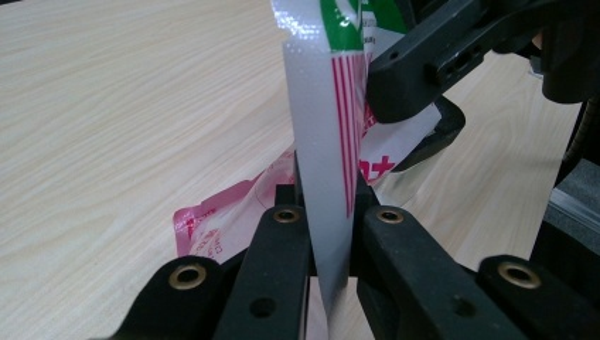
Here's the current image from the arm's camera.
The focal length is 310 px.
Who is nearer to the camera, the point at (47,74) or the point at (347,217)?
point at (347,217)
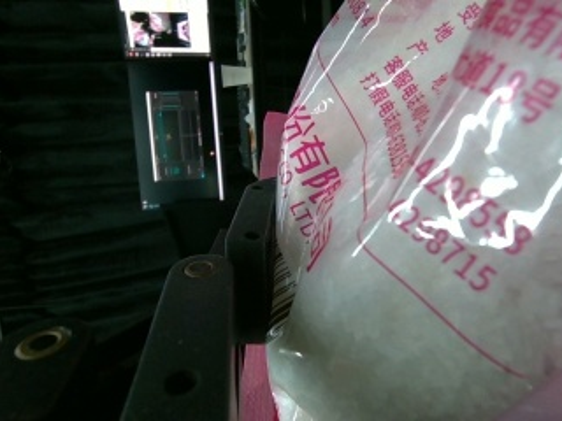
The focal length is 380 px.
Who is nearer to the camera, the point at (143,30) or the point at (67,93)?
point at (143,30)
